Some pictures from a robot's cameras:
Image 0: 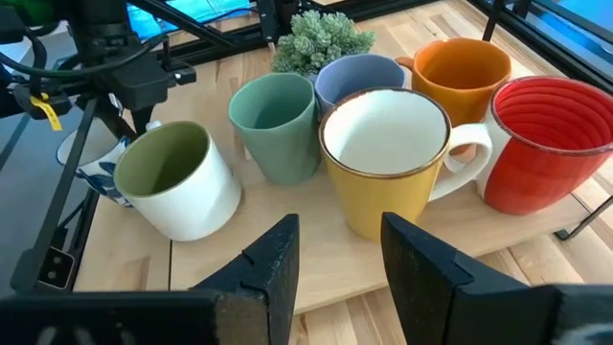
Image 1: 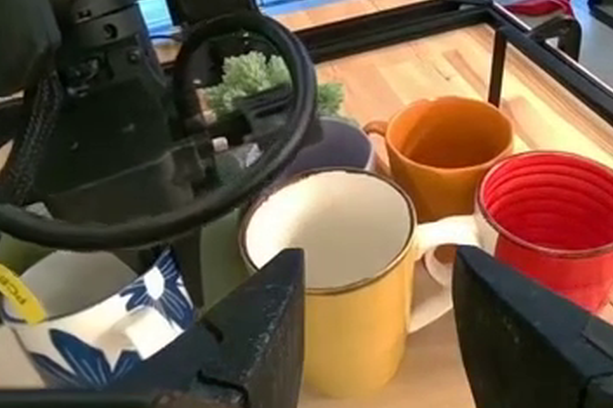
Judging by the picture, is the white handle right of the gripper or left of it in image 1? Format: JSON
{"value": "right"}
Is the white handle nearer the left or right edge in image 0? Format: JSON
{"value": "right"}
